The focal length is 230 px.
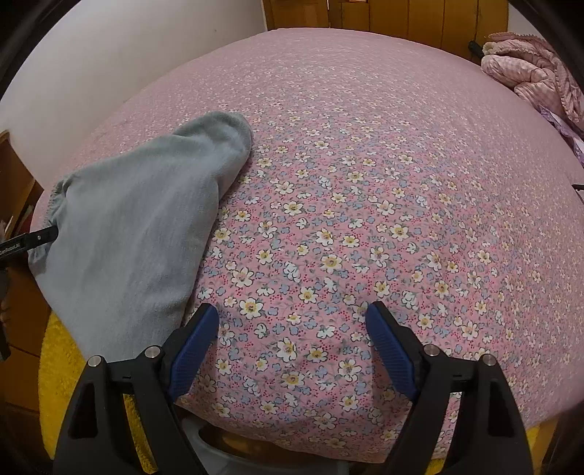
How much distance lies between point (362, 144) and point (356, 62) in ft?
1.149

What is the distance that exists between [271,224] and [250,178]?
0.183 ft

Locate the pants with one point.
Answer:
(134,234)

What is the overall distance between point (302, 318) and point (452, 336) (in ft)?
0.324

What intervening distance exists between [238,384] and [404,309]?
0.359ft

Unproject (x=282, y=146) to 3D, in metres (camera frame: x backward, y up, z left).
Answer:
(-0.210, 0.103, 0.012)

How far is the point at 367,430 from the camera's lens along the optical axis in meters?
0.096

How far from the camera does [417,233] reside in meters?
0.150

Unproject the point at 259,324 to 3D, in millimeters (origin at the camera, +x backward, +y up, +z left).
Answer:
(-132, -44, 21)

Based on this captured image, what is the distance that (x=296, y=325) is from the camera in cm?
12.9

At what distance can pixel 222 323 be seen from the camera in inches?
5.32

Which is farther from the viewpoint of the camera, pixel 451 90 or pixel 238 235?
pixel 451 90

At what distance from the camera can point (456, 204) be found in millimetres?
159

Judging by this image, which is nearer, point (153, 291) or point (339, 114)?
point (153, 291)

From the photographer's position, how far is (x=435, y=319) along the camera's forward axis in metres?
0.120

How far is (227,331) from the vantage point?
13.2 cm

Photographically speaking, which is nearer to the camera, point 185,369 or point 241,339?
point 185,369

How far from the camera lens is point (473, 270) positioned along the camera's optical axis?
13.1 centimetres
